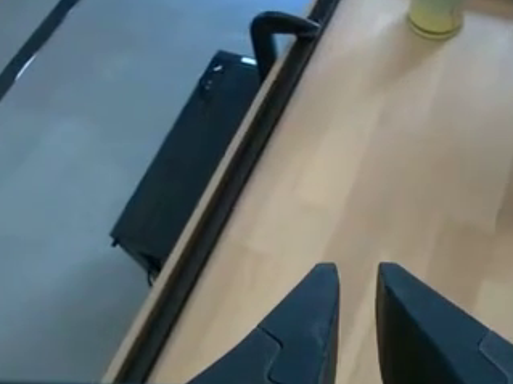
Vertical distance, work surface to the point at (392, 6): 0.0 cm
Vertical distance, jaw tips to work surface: 35.0 cm
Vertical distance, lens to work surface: 45.6 cm
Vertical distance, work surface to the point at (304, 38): 1.6 cm
